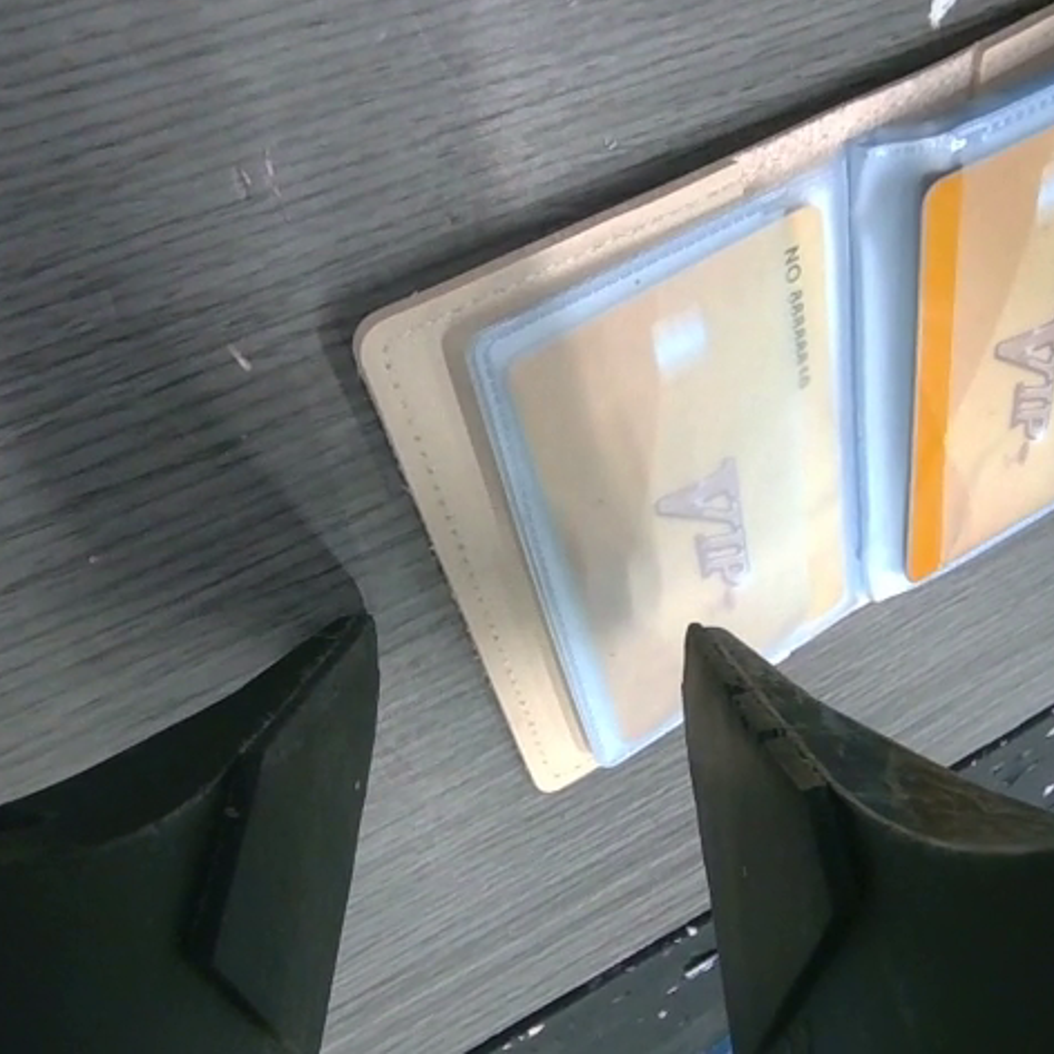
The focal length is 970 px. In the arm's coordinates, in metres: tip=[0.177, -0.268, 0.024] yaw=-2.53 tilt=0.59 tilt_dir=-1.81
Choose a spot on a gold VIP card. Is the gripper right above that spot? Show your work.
Gold VIP card: at (677, 396)
Spot straight below the gripper: (500, 612)
Offset right in the picture ≈ 0.029 m
Offset up in the picture ≈ 0.034 m
Picture right, in the arm's axes = (cos(yaw), sin(yaw)) = (cos(-2.53), sin(-2.53)) = (-0.819, -0.574)
Picture up, in the arm's axes = (-sin(yaw), cos(yaw)) = (0.574, -0.819)
Move = offset right · picture right + offset up · picture up = 0.029 · (-0.819, -0.574) + 0.034 · (0.574, -0.819) = (-0.004, -0.044) m
New position = tip + move = (0.177, -0.268) + (-0.004, -0.044) = (0.173, -0.312) m
Distance to move = √((-0.004)² + (-0.044)²) = 0.044 m
Lined up (within 0.02 m)? 0.044 ≥ 0.02, so no
